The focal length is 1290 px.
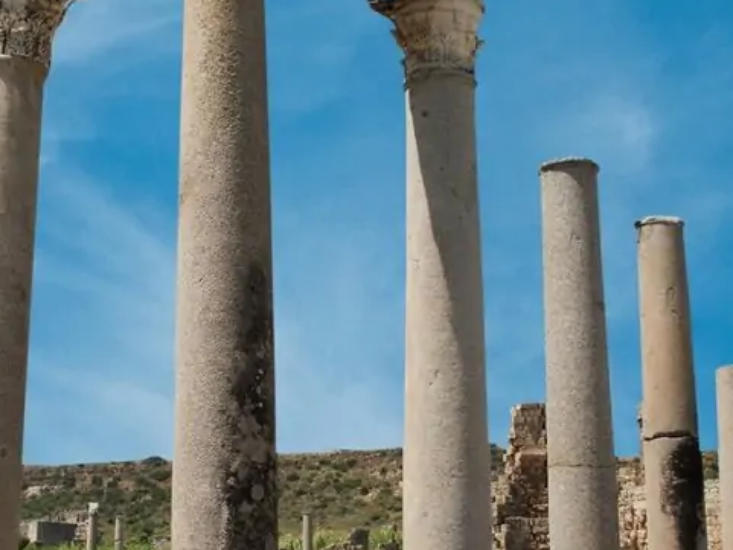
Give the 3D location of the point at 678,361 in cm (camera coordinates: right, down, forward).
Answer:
(347, 98, 1497)

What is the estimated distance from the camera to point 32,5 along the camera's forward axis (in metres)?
10.4

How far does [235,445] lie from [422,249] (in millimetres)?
3101

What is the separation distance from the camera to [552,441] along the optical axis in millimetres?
12872

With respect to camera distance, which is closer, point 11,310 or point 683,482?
point 11,310

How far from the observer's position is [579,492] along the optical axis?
41.4ft

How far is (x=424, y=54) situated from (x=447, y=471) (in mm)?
3469

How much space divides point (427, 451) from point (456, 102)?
9.46 ft

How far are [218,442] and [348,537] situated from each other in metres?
51.6

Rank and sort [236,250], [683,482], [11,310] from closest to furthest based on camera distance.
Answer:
[236,250] < [11,310] < [683,482]

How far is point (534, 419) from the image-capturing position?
37.8 meters

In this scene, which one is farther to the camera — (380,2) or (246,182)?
(380,2)

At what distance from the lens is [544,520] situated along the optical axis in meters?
38.1

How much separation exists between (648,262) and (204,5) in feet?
27.0

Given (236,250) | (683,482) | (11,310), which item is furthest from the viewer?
(683,482)

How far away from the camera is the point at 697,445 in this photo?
14.6 metres

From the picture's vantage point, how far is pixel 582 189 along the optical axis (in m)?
13.5

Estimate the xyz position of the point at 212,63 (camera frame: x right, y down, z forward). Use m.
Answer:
(-1.01, -1.40, 8.50)

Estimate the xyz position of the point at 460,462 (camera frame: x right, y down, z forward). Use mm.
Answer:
(702, 1410, 9857)

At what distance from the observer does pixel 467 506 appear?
982 centimetres

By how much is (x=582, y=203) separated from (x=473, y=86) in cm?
293

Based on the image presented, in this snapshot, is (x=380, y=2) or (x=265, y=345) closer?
(x=265, y=345)

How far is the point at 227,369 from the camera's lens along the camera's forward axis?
800cm
